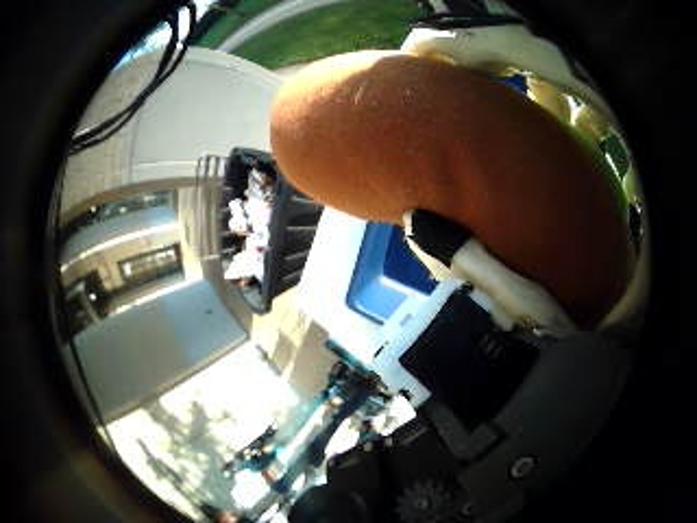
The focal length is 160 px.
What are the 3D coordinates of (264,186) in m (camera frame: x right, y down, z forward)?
(-0.251, -0.212, 0.443)

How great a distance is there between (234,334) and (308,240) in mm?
3274

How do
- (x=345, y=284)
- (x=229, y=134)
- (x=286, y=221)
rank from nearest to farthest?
(x=345, y=284)
(x=286, y=221)
(x=229, y=134)

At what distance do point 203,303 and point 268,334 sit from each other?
1.958 m

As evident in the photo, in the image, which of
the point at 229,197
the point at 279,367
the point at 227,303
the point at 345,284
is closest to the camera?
the point at 345,284

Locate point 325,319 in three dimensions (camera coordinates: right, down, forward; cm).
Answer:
(-5.4, 15.2, 38.4)

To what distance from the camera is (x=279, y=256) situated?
1.630ft

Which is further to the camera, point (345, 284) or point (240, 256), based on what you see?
point (240, 256)

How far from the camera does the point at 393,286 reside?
27.3 centimetres

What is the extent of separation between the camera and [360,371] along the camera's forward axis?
1.565ft

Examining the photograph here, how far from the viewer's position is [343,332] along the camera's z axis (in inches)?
14.50

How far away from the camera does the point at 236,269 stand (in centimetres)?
57.0

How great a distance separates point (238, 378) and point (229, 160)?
3258 millimetres

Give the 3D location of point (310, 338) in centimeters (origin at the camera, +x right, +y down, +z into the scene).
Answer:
(-43.2, 94.7, 175.8)

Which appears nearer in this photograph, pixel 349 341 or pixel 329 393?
pixel 349 341

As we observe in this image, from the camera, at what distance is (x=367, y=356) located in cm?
35.5

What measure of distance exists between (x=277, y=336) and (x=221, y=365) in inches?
56.45

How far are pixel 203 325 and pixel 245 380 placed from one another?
4.370 feet

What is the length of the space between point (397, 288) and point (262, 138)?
1341 mm

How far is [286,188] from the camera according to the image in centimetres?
36.1

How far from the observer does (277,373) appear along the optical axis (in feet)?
8.109

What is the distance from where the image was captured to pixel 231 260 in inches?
26.38

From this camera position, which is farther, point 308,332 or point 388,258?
point 308,332
